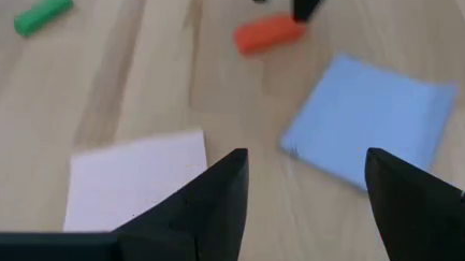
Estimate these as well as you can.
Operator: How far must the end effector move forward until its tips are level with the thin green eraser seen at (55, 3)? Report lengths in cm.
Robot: 19.7 cm
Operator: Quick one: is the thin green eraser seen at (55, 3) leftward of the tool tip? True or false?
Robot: true
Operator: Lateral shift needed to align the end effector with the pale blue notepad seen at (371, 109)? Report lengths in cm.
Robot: right 4.6 cm
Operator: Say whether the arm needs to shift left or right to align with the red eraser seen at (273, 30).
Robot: left
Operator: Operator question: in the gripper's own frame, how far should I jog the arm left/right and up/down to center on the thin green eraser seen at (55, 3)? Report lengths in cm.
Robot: left 19.0 cm, then up 3.2 cm
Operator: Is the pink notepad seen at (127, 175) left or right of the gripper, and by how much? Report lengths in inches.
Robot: left 3.5 in
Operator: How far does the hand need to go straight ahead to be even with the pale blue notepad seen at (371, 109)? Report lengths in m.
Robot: 0.092 m
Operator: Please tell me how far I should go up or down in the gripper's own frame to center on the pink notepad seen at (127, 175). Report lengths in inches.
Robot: down 1.8 in
